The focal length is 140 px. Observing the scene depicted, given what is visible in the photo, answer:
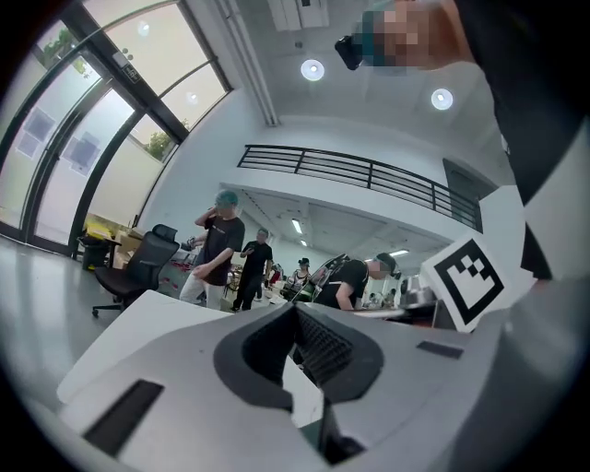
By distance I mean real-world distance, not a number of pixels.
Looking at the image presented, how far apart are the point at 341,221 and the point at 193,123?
416.1 centimetres

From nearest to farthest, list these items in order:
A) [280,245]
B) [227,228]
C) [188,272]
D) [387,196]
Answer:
[227,228] < [188,272] < [387,196] < [280,245]

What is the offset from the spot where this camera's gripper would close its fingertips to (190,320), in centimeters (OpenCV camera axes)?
(-48.0, 33.9, 37.8)

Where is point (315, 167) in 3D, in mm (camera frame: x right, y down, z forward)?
(469, -1438, 2766)

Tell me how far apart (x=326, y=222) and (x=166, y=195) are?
3.852 metres

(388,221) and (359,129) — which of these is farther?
(359,129)

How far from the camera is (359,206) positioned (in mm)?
2248

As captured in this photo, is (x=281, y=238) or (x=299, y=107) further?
(x=281, y=238)

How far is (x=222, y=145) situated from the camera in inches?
102.70

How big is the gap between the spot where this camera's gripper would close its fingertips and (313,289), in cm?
127.1

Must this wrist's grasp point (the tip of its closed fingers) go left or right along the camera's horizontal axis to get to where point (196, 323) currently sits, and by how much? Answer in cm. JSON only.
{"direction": "left", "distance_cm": 44.9}

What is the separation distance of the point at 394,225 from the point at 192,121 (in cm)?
455.6

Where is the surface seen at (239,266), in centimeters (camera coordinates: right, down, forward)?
(-195.6, 115.8, 473.7)

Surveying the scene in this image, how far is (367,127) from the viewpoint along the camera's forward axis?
270.1 cm

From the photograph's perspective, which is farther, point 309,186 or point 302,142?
point 302,142

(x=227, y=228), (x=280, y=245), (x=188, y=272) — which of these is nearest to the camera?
(x=227, y=228)

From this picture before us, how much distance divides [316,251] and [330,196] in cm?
340.3

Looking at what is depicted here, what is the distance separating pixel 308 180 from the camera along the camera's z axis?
249.0cm

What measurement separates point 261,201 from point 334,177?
2295 millimetres

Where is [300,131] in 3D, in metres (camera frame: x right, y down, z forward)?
(0.193, -2.729, 3.165)

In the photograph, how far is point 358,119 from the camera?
2.709m

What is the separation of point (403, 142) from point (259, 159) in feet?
11.687

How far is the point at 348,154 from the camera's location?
269.7 centimetres

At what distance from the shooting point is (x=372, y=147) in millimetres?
2660

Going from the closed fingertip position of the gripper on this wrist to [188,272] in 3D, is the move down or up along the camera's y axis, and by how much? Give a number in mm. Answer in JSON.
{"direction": "down", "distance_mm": 549}

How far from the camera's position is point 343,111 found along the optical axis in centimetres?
270.2

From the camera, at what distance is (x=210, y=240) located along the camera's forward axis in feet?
4.195
